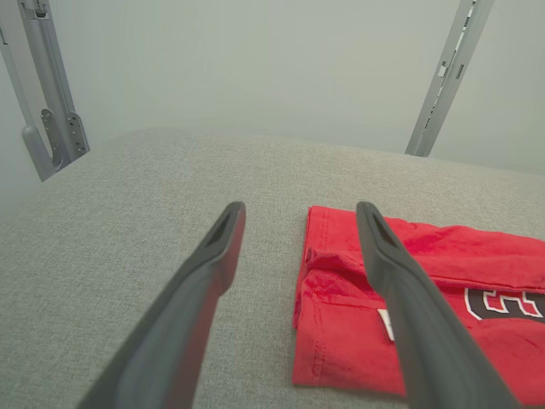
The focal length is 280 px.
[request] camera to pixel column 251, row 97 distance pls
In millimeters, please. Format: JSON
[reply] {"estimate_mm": 747}
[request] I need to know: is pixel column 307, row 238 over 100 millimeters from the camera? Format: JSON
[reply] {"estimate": true}
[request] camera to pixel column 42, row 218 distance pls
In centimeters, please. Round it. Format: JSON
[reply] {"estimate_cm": 28}
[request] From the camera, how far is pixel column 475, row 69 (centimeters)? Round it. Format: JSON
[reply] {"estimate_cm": 65}
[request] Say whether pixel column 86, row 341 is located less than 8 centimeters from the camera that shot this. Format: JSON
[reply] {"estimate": false}
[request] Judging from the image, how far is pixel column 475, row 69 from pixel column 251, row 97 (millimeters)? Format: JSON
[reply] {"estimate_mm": 585}
